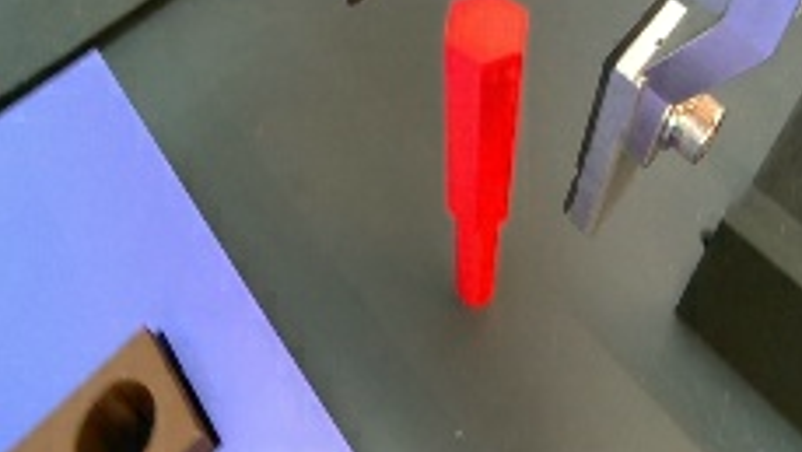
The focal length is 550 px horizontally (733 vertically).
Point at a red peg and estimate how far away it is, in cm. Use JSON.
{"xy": [488, 29], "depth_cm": 13.7}
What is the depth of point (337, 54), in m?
0.279
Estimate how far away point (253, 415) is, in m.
0.141
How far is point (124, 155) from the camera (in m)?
0.182
